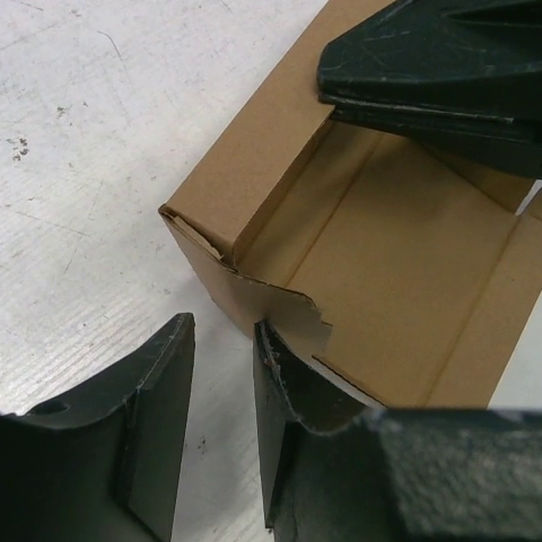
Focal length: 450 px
### Fingertips to the cardboard seen at 386,253: how far?
10.2 centimetres

